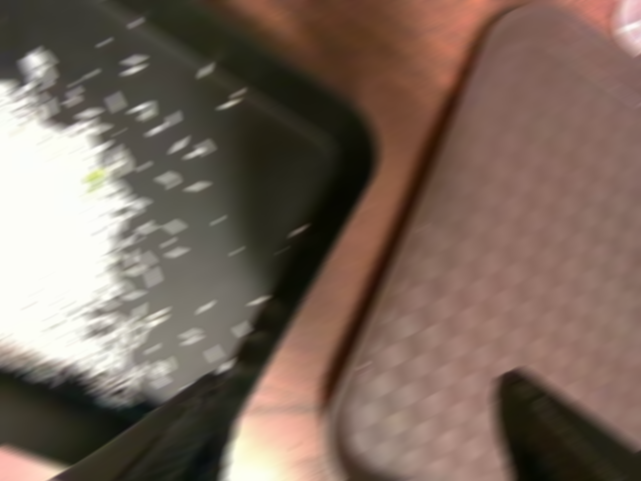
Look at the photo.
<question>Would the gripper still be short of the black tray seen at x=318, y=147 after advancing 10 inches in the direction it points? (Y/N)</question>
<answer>N.</answer>
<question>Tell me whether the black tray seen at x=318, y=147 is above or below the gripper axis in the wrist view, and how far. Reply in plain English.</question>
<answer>Approximately 0.6 inches up.</answer>
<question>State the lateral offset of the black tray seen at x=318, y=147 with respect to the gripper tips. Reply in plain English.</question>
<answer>Looks like 0.9 inches to the left.</answer>
